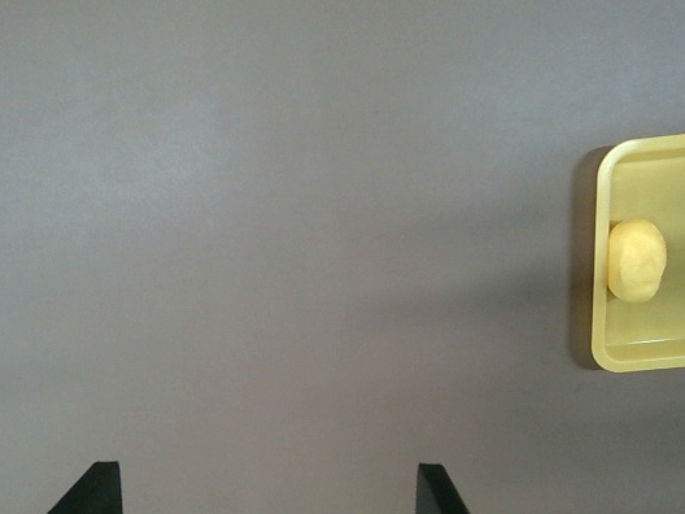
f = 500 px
What's the real length of the potato seen at (636, 260), longest dimension, in metres? Round it. Leave out the unit. Answer: 0.09
What's the z-distance of the potato seen at (636, 260) from the camera, in metres? Round it. Leave out the unit. Answer: 0.54
how far is it the potato seen at (636, 260) to the tray seen at (658, 356)
In metres, please. Round it. Leave out the unit. Answer: 0.13
